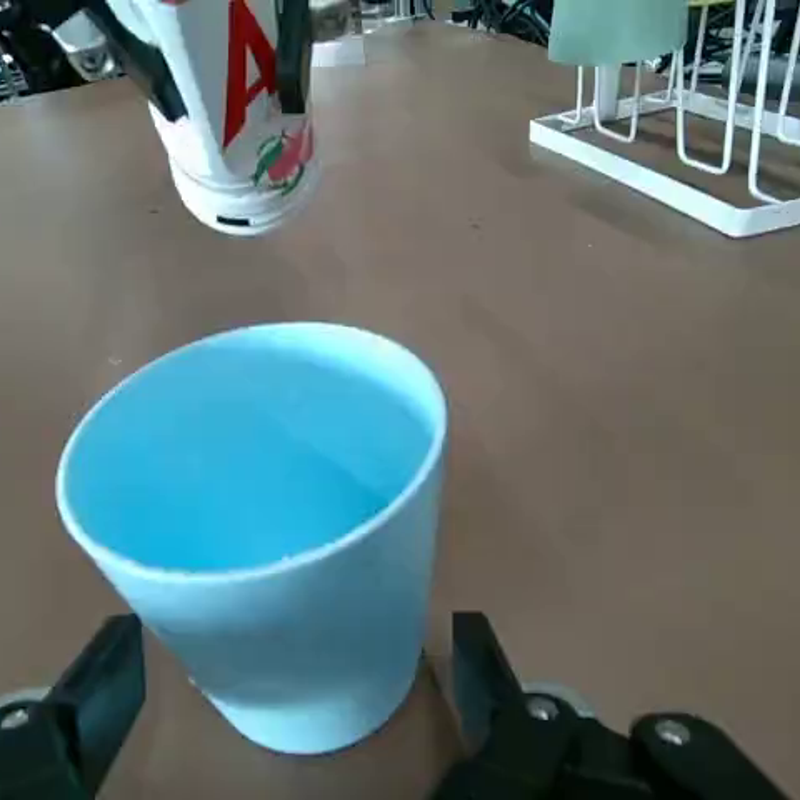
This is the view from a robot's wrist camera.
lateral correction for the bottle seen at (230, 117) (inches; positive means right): -0.9
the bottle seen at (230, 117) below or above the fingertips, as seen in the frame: above
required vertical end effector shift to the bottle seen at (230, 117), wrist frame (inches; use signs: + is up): 5.2
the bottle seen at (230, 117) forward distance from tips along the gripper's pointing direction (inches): 1.8
